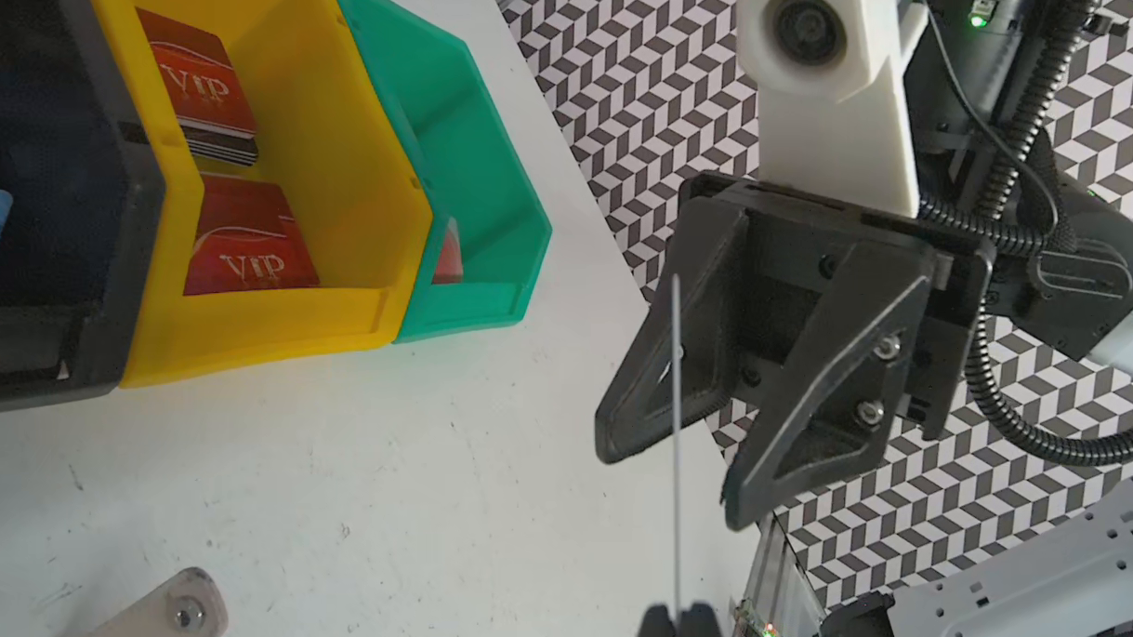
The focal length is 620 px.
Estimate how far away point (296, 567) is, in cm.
25.5
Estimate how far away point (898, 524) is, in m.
0.76
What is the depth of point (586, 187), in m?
0.78
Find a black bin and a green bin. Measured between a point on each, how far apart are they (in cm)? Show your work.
Black bin: pixel (89, 77), depth ≈ 18.9 cm
Green bin: pixel (475, 124), depth ≈ 43.6 cm
Gap in the image plane ≈ 6.5 cm
Depth gap = 43.6 - 18.9 = 24.7 cm
Straight-line distance = √(gap in the image plane² + depth gap²) = √(6.5² + 24.7²) = 25.5 cm
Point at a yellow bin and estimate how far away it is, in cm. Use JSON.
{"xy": [322, 124], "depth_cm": 31.8}
